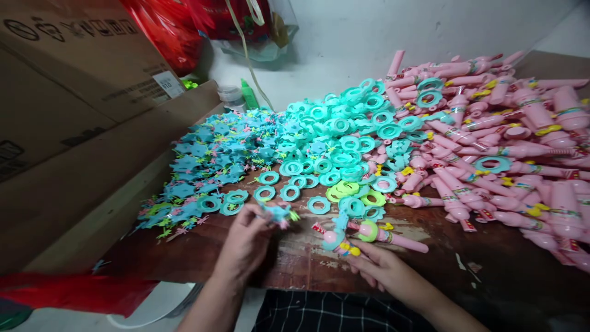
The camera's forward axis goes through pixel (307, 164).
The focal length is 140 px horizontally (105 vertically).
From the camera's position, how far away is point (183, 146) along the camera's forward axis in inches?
16.39

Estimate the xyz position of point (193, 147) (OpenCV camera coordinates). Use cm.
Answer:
(-31.3, -6.3, 39.7)

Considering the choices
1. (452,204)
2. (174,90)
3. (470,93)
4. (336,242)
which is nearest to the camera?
(336,242)

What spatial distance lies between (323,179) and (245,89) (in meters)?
0.594

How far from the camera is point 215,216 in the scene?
1.184 feet

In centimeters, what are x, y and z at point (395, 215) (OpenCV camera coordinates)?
(21.8, 16.8, 35.6)

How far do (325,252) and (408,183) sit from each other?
278mm

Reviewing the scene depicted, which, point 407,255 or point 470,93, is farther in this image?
point 470,93

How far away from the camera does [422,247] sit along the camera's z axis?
0.289 m

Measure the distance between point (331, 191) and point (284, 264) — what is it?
224mm

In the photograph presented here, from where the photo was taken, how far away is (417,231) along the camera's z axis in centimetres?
33.0

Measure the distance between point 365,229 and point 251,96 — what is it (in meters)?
0.750

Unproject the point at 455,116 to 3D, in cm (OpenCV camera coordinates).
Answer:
(39.3, -17.1, 38.3)

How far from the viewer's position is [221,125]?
43.8 cm

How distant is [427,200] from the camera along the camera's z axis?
341 mm

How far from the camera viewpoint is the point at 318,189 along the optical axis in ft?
1.352

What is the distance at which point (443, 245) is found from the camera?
309 millimetres

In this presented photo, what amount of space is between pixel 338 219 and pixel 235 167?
32.7 centimetres

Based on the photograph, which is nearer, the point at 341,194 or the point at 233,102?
the point at 341,194

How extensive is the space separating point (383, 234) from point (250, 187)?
1.180 ft

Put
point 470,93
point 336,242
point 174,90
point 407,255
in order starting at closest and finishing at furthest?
point 336,242
point 407,255
point 470,93
point 174,90

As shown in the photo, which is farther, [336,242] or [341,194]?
[341,194]

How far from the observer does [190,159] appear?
390 mm
